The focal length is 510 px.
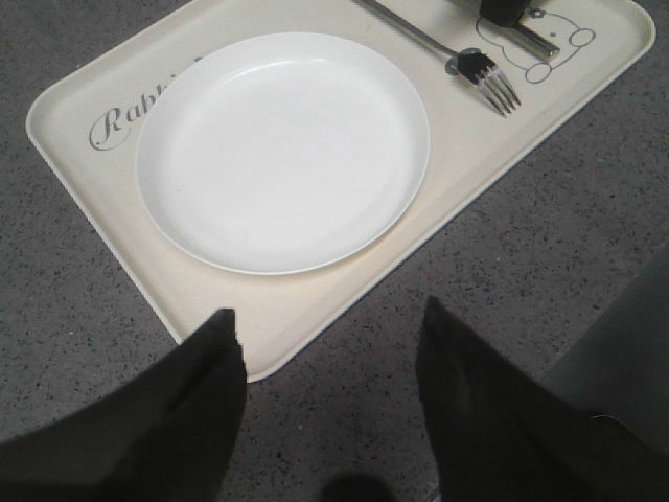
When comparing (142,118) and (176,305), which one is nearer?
(176,305)

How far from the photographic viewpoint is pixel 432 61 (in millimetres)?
366

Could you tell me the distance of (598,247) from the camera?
29.2cm

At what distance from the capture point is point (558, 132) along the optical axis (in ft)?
1.083

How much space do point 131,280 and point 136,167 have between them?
7.0 cm

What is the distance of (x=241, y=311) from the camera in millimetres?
292

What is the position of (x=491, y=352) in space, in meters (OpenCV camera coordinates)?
(0.028, 0.023, 0.093)

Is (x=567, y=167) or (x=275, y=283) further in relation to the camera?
(x=567, y=167)

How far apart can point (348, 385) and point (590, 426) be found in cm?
20.5

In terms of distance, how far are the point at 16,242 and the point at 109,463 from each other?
0.319 metres

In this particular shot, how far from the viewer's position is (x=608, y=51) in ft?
1.167

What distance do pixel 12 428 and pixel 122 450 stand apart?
265 millimetres

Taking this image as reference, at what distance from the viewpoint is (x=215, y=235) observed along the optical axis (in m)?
0.314

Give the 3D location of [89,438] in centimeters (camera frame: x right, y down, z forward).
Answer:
(-3.2, 2.7, 6.7)

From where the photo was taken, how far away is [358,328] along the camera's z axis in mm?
281

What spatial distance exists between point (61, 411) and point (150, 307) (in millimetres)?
68

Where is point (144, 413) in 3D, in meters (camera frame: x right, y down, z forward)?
(-0.027, 0.026, 0.073)

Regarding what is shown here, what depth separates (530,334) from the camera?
27.2cm

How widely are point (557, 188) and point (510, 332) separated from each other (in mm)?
97

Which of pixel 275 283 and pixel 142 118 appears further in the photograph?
pixel 142 118

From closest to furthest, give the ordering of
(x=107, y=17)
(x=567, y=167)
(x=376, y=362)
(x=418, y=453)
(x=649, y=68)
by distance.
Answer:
(x=418, y=453), (x=376, y=362), (x=567, y=167), (x=649, y=68), (x=107, y=17)

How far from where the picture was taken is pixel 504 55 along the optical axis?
362mm

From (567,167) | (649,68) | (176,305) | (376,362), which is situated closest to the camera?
(376,362)
